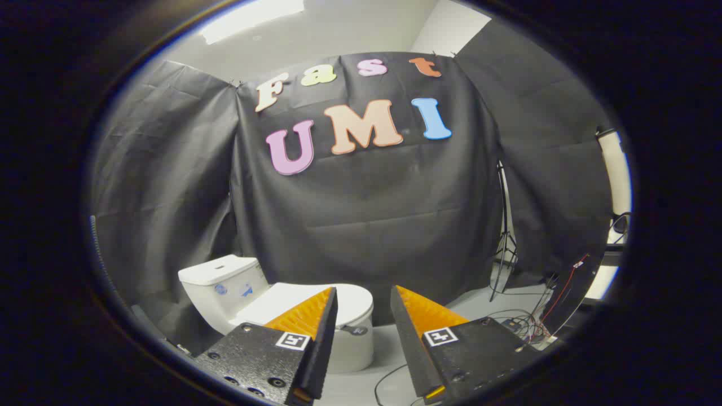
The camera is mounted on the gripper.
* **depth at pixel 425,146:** 80.9 cm
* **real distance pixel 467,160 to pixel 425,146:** 23.4 cm
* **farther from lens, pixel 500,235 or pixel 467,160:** pixel 500,235
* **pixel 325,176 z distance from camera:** 81.4 cm
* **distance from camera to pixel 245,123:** 86.0 cm
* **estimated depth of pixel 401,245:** 80.0 cm
